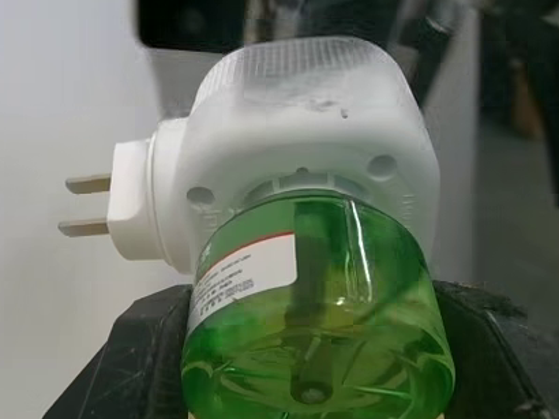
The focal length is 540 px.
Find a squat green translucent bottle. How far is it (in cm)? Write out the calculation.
Pixel: (315, 360)
Endpoints: (183, 361), (433, 295)
Apparent size = √((433 − 183)² + (361 − 295)²) = 259 px
True size ≈ 3.8 cm
Distance from the camera = focal length × true size ÷ apparent size = 540 × 3.8 ÷ 259 = 7.9 cm
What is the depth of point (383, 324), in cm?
7.2
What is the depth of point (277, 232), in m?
0.08
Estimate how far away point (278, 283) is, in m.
0.07
